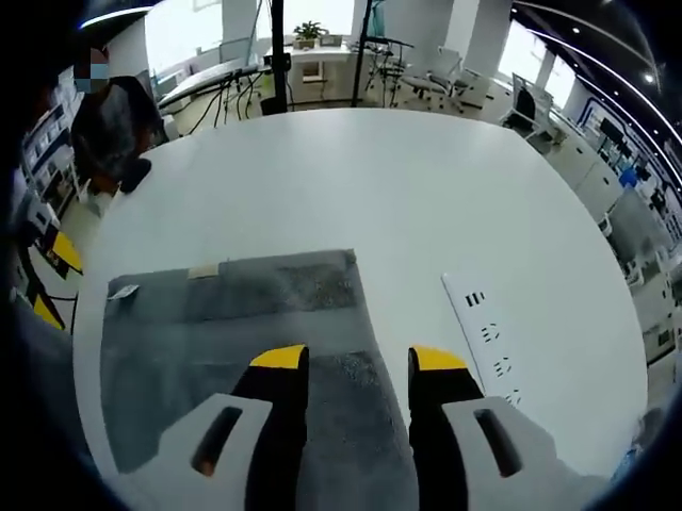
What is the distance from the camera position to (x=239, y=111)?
7.289 feet

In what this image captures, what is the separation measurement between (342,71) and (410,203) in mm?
2784

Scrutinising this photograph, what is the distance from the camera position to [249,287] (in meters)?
0.20

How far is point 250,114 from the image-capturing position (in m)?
2.13

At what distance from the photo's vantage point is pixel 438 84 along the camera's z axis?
2.10 m

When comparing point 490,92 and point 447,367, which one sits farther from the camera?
point 490,92

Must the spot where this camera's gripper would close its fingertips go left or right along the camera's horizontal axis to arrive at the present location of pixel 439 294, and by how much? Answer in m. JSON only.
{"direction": "right", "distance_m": 0.079}

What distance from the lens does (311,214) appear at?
10.29 inches

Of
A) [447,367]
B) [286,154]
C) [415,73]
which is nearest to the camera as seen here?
[447,367]

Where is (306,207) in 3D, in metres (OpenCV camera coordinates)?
(-0.054, -0.049, 0.268)

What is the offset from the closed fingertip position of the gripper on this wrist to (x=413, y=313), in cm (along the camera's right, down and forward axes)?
(4.8, 0.7, 7.3)

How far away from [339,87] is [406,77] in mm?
855

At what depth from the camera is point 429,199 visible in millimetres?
294

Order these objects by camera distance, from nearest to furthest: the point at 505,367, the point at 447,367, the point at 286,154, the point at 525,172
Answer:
the point at 447,367
the point at 505,367
the point at 286,154
the point at 525,172

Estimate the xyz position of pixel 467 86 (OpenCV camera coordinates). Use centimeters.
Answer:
(177.0, -244.8, 243.6)

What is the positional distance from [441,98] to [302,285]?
3.81 metres

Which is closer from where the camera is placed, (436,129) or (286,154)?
(286,154)

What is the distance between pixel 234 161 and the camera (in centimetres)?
32.3

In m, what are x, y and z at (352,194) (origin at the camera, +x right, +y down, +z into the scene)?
(0.002, -0.069, 0.287)

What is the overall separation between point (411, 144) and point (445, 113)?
2827 millimetres

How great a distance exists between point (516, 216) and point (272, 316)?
0.38m

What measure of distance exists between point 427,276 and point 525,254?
17.4cm

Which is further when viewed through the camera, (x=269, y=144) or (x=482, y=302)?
(x=269, y=144)

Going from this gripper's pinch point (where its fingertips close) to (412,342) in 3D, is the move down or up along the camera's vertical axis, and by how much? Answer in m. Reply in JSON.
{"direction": "down", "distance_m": 0.030}

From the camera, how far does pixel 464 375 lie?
62 millimetres

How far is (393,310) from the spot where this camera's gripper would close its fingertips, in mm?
80

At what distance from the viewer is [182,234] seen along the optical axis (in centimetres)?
23.2
